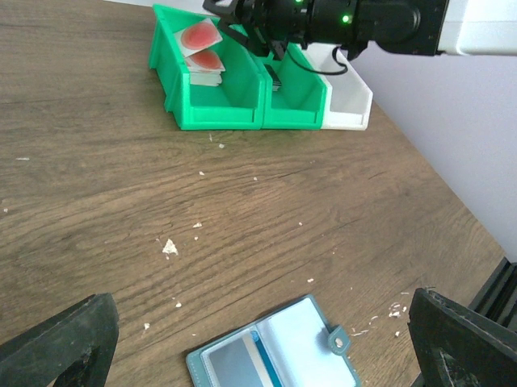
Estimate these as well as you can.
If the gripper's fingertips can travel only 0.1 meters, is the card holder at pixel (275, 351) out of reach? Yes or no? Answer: Yes.
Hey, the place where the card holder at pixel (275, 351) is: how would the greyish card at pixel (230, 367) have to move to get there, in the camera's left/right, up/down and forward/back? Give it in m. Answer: Right: 0.040 meters; up: 0.001 meters; forward: 0.027 meters.
